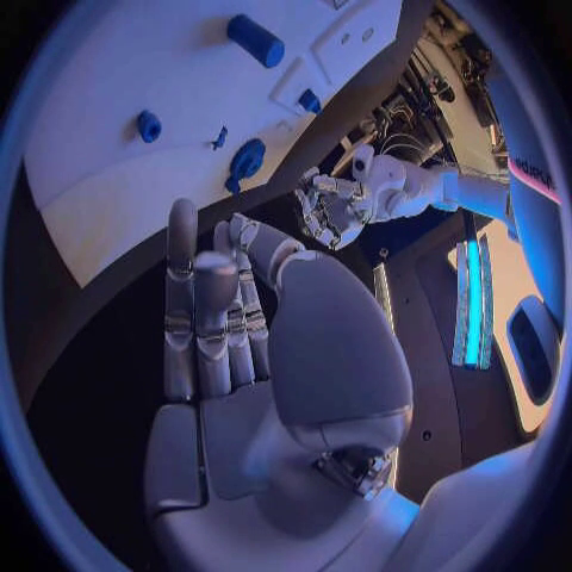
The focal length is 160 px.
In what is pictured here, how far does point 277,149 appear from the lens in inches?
10.48

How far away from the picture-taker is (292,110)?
17.8cm

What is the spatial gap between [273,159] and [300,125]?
7.7 centimetres

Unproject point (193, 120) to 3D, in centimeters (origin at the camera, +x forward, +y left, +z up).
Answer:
(9.7, 7.6, 11.2)

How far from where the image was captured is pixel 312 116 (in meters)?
0.244

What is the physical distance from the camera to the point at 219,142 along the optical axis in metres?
0.132

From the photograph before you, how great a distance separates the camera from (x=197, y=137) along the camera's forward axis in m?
0.115

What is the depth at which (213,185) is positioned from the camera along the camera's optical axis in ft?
0.673

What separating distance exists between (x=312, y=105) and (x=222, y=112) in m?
0.127

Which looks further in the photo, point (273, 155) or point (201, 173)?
point (273, 155)

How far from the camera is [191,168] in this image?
14.3cm

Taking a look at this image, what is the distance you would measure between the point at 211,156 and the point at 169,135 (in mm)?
70

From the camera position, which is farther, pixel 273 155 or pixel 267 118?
pixel 273 155

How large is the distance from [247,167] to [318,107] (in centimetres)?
13.5

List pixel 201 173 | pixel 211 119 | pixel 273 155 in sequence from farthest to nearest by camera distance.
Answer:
1. pixel 273 155
2. pixel 201 173
3. pixel 211 119

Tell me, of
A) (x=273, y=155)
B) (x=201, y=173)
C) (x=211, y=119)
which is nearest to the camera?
(x=211, y=119)

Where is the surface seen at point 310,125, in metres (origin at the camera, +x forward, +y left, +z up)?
(0.276, -0.059, 0.271)

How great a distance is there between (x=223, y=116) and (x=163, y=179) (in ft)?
0.254

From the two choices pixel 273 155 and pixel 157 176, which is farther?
pixel 273 155

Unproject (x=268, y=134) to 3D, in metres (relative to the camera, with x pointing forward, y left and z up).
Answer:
(0.203, 0.021, 0.183)

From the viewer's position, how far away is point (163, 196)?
0.448 ft

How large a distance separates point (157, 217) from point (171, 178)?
48 millimetres

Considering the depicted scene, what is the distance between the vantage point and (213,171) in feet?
0.590
